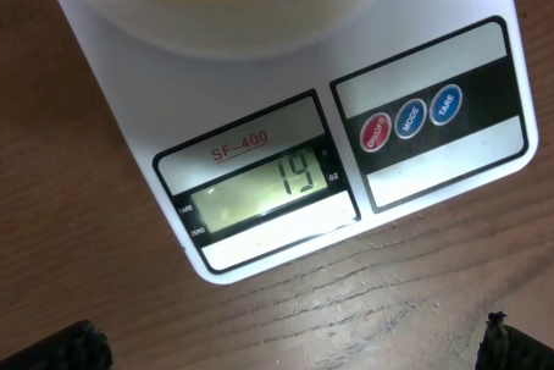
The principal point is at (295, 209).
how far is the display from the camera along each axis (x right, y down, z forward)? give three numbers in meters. -0.004, -0.012, 0.156
